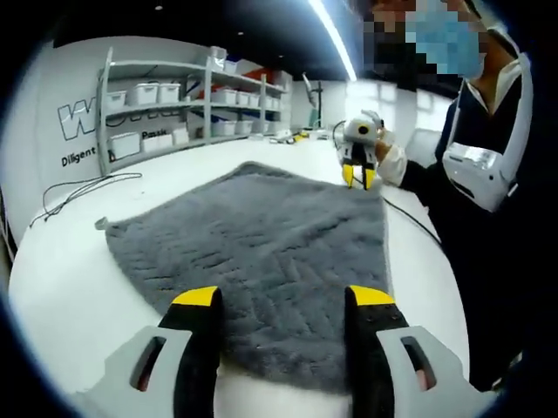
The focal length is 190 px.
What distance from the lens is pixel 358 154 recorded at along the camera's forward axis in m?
0.397

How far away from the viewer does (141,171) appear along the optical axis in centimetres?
57.1

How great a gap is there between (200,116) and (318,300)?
3.493m

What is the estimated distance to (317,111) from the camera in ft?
6.873

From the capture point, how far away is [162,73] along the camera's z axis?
1.627 metres

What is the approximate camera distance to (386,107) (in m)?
4.533

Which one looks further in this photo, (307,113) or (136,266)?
(307,113)

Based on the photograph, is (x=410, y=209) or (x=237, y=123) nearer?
(x=410, y=209)

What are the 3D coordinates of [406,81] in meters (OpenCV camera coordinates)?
(3.828, -3.921, 3.681)

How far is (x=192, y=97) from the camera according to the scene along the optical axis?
2.440m

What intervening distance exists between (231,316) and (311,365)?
63 millimetres

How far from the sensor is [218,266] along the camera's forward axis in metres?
0.154

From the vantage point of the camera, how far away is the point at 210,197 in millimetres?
288

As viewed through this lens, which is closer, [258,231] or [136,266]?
[136,266]

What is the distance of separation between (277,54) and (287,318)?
4865 mm

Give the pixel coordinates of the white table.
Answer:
(70, 287)

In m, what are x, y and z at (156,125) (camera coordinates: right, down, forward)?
(-1.875, -1.239, 2.088)

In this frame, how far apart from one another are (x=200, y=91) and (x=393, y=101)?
547.4 centimetres

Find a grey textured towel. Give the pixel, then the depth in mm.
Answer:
(261, 252), 174 mm
